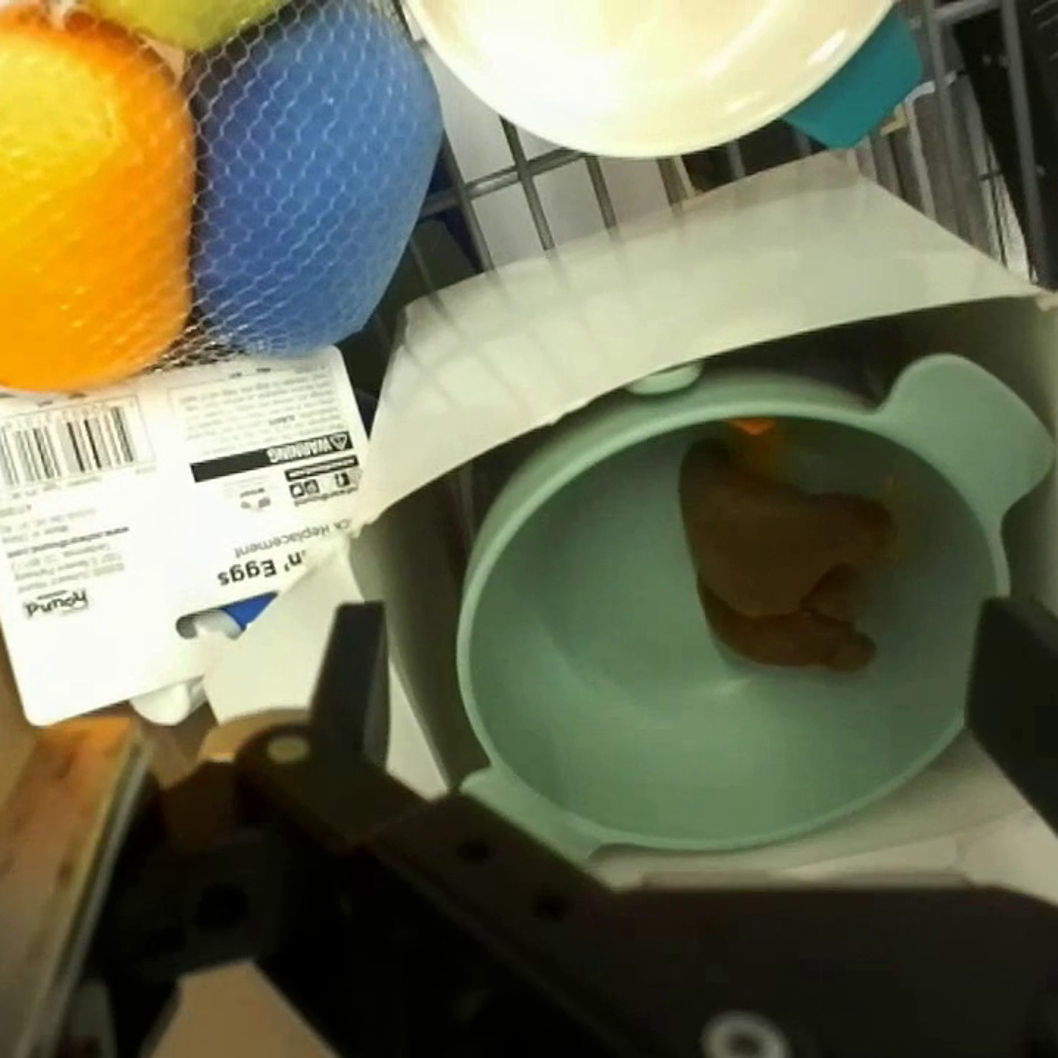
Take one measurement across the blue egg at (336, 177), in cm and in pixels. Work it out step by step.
Actual size ≈ 5.6 cm
Opposite edges: (199, 177), (431, 177)
Size in the image = 431 - 199 = 232 px
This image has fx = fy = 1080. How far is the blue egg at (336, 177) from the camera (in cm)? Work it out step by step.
Depth = focal length * actual size / size in the image = 1080 * 5.6 / 232 = 26.1 cm
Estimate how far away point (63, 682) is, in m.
0.247
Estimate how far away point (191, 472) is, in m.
0.273
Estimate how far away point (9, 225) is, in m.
0.216
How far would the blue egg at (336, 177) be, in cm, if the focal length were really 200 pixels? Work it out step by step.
Depth = focal length * actual size / size in the image = 200 * 5.6 / 232 = 4.8 cm
